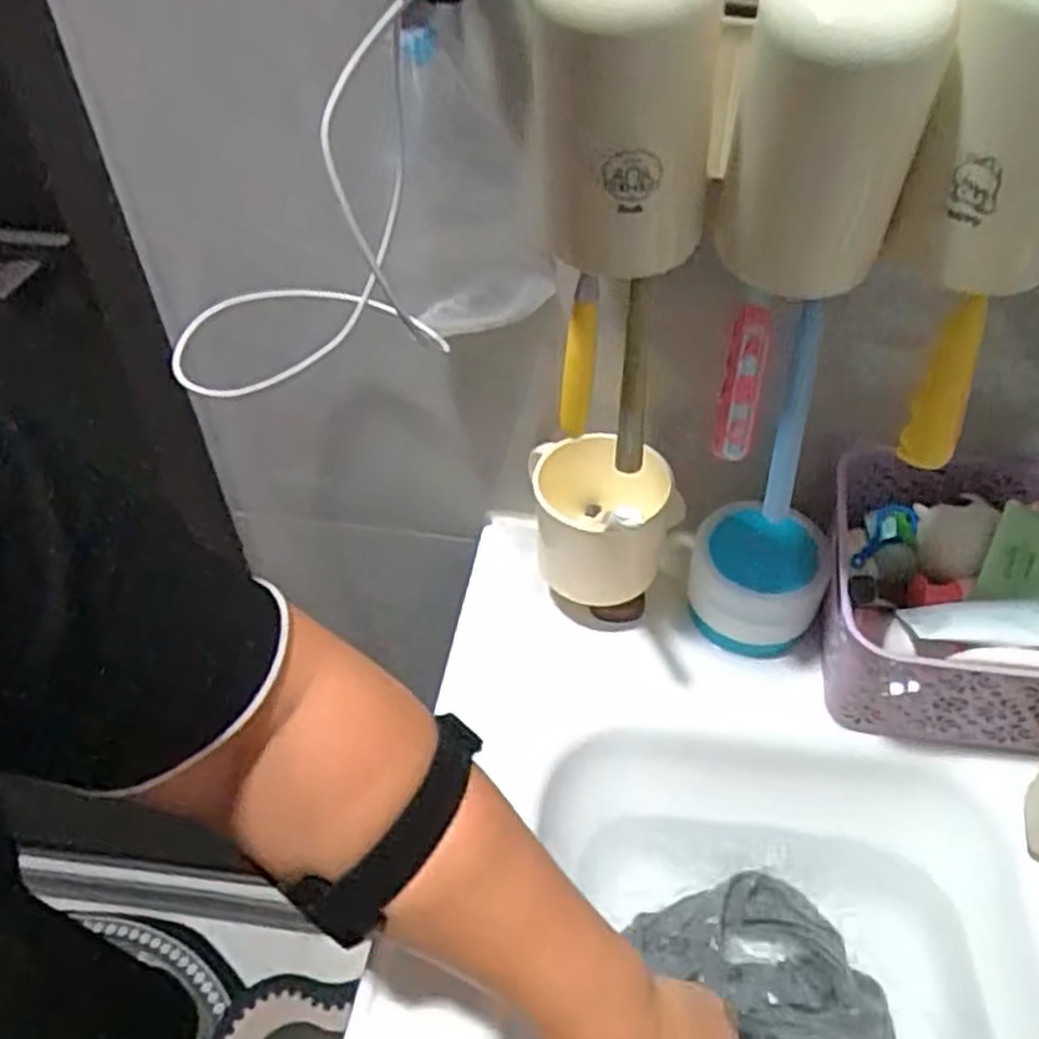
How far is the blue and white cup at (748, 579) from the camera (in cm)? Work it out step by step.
Edges: (757, 502), (757, 658)
Physical size ≈ 10.4 cm
Apparent size = 658 − 502 = 156 px
Focal length ≈ 850 px
Distance from the camera = focal length × physical size / apparent size = 850 × 10.4 / 156 = 56.7 cm
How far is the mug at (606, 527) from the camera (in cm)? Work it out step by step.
Edges: (606, 433), (606, 622)
Physical size ≈ 12.6 cm
Apparent size = 622 − 433 = 189 px
Distance from the camera = focal length × physical size / apparent size = 850 × 12.6 / 189 = 56.7 cm
